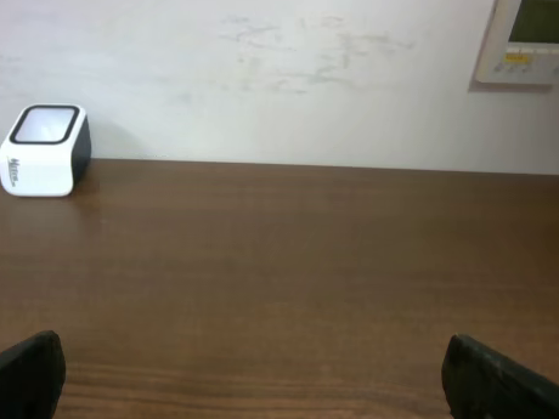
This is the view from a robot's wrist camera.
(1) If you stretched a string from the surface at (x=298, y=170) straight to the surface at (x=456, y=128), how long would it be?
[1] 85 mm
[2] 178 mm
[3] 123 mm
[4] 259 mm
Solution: 4
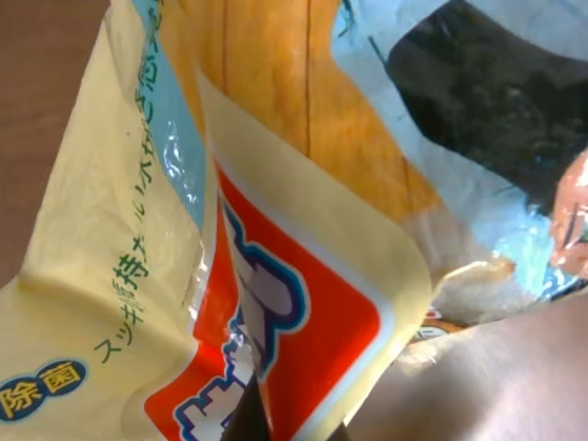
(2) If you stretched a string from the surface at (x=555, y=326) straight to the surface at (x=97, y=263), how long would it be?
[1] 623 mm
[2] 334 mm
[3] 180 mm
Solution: 2
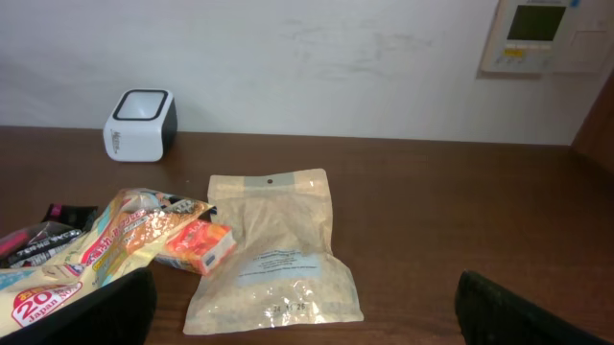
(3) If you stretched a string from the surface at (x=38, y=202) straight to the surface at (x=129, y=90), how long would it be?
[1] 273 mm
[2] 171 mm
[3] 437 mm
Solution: 1
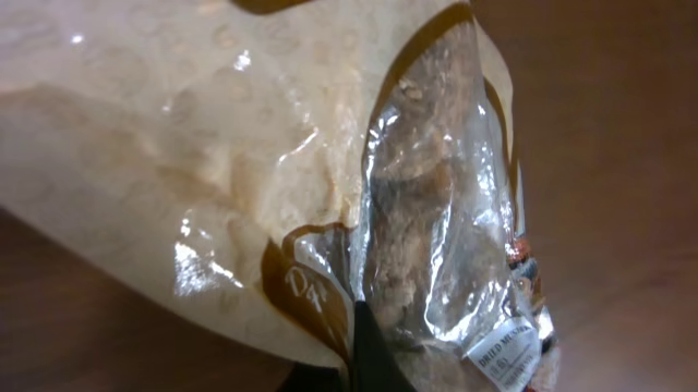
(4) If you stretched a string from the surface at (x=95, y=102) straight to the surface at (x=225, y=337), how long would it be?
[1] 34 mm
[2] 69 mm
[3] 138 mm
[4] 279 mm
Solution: 2
